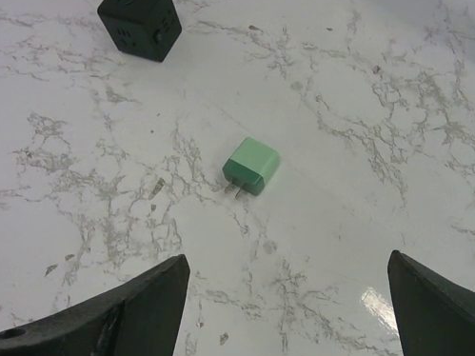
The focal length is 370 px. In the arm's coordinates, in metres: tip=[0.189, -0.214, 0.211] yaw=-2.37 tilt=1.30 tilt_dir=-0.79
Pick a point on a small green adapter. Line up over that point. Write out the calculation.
Small green adapter: at (252, 164)
Where the gripper would land: (298, 329)
Error right in the picture ≈ -0.042 m
Error up in the picture ≈ 0.151 m
Picture right, in the arm's axes = (cos(yaw), sin(yaw)) = (cos(-2.37), sin(-2.37)) = (-0.717, -0.697)
Picture up, in the arm's axes = (-sin(yaw), cos(yaw)) = (0.697, -0.717)
Move = error right · picture right + error up · picture up = -0.042 · (-0.717, -0.697) + 0.151 · (0.697, -0.717) = (0.135, -0.079) m
New position = tip + move = (0.189, -0.214) + (0.135, -0.079) = (0.324, -0.293) m
Length of the move = √(0.135² + (-0.079)²) = 0.156 m
Lined up already (within 0.02 m)? 0.156 ≥ 0.02, so no
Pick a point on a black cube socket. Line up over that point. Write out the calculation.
Black cube socket: at (138, 16)
Where the gripper would land: (298, 329)
Error right in the picture ≈ -0.166 m
Error up in the picture ≈ 0.314 m
Picture right, in the arm's axes = (cos(yaw), sin(yaw)) = (cos(-2.37), sin(-2.37)) = (-0.717, -0.697)
Picture up, in the arm's axes = (-sin(yaw), cos(yaw)) = (0.697, -0.717)
Move = error right · picture right + error up · picture up = -0.166 · (-0.717, -0.697) + 0.314 · (0.697, -0.717) = (0.338, -0.109) m
New position = tip + move = (0.189, -0.214) + (0.338, -0.109) = (0.527, -0.323) m
Length of the move = √(0.338² + (-0.109)²) = 0.355 m
Lined up already (within 0.02 m)? 0.355 ≥ 0.02, so no
